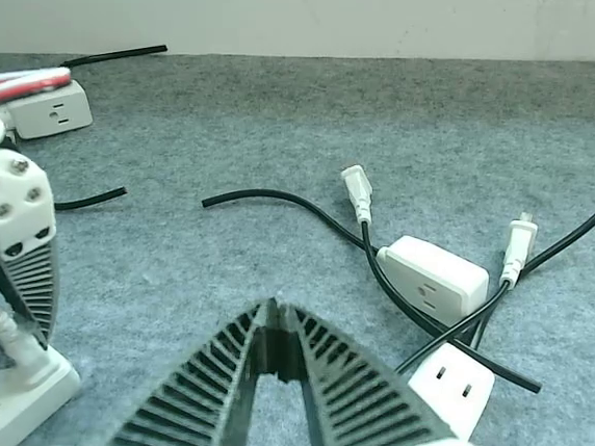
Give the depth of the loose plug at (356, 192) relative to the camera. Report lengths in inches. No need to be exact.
approximately 11 in
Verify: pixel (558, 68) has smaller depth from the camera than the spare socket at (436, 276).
nope
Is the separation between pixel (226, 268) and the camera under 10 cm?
nope
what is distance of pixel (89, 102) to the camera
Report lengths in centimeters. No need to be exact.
approximately 37 cm
